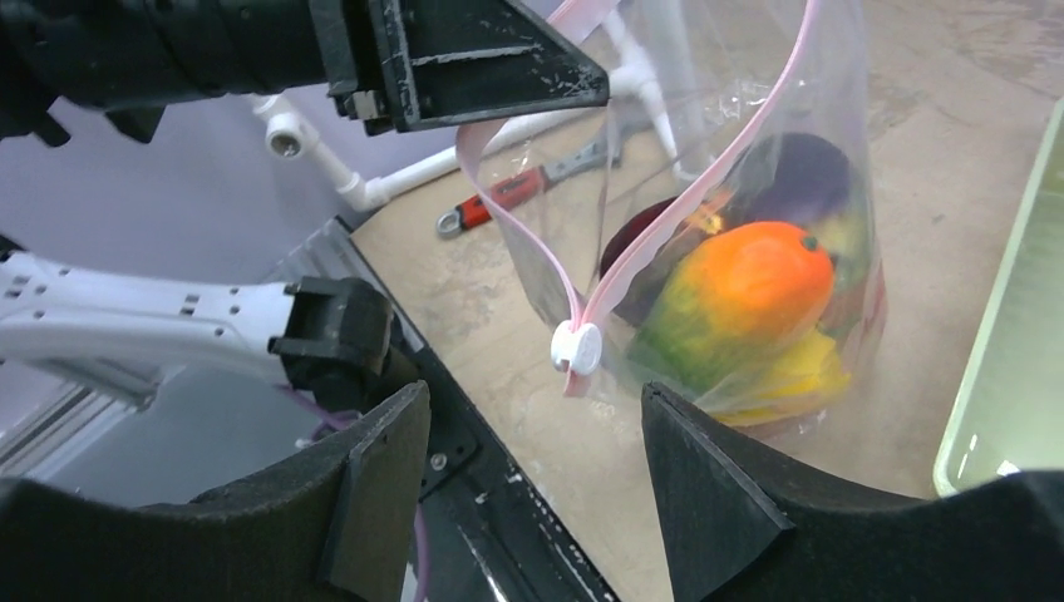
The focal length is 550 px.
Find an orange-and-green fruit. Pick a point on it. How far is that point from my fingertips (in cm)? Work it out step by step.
Where the fingertips would meet: at (535, 405), depth ~ 14.8 cm
Orange-and-green fruit: at (740, 304), depth ~ 22.0 cm
Forward = object depth - fingertip depth = 22.0 - 14.8 = 7.2 cm
Right of the fingertips ~ 8.2 cm
Down from the fingertips ~ -2.8 cm
Distance = sqrt(forward**2 + right**2 + down**2) = sqrt(7.2**2 + 8.2**2 + (-2.8)**2) = 11.3 cm
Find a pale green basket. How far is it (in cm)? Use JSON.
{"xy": [1003, 439], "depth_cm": 33.0}
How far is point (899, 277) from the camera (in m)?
0.404
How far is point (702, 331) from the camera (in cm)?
22.8
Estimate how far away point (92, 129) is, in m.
0.499
